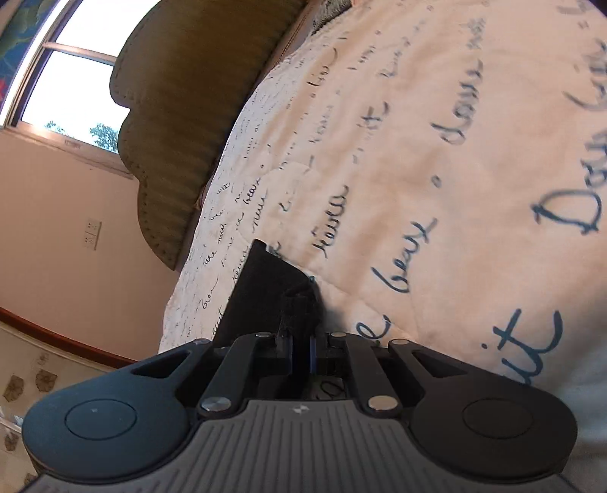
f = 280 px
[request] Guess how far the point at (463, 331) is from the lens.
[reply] 84mm
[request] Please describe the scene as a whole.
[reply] The view is tilted and shows a bed covered in pale fabric printed with dark blue cursive writing, with a scalloped, padded headboard behind it. A pale wall with a bright window stands to the left. In the foreground, a dark gripper holds a piece of black material against the bed.
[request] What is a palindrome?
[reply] A palindrome is a word or phrase that reads the same forwards and backwards.
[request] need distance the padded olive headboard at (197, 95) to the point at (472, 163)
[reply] 1476mm
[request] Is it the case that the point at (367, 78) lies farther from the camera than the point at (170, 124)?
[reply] nope
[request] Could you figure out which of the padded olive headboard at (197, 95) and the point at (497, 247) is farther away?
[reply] the padded olive headboard at (197, 95)
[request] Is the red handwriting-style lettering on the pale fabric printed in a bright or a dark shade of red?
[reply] Blue
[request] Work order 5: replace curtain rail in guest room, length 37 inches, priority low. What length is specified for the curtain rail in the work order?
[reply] 37 inches
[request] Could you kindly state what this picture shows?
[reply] It shows a dark gripper holding a black, cloth-like item over a bed whose pale cover is printed with cursive writing.
